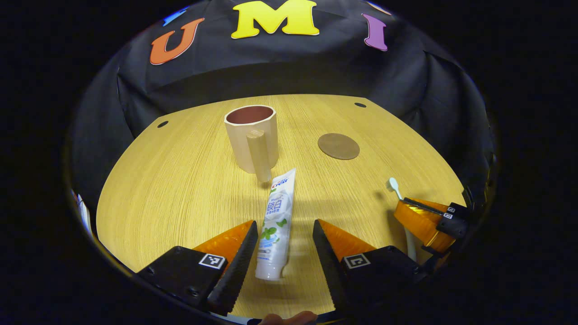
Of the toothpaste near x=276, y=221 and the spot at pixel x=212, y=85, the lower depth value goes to the toothpaste near x=276, y=221.
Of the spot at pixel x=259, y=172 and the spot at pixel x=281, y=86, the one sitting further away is the spot at pixel x=281, y=86.
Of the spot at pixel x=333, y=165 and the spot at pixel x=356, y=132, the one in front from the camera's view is the spot at pixel x=333, y=165.
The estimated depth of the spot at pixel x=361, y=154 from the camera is 27.1 cm.
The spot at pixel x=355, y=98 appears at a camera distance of 58.6 cm.
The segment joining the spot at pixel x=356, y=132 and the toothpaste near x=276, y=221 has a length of 31.9 cm.
